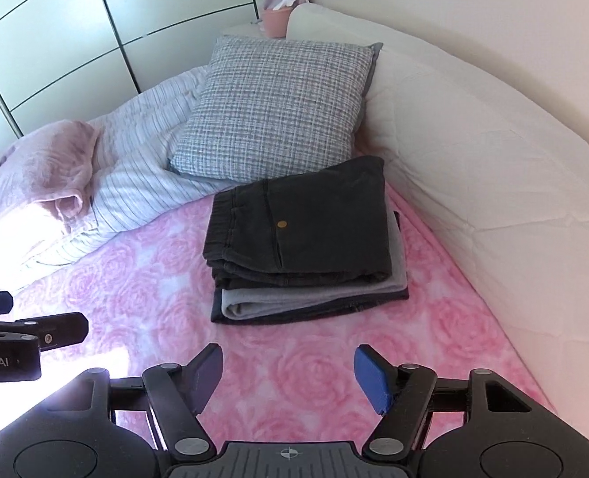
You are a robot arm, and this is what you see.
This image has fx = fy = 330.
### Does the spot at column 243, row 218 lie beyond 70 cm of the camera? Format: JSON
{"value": false}

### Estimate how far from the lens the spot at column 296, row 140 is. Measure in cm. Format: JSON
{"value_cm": 64.5}

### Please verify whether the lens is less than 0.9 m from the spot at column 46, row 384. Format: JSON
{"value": true}

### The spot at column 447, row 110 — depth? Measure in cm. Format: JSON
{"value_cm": 47.5}

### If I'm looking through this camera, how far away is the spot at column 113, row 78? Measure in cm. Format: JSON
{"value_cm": 170.0}

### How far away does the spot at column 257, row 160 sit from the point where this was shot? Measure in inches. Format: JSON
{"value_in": 25.4}

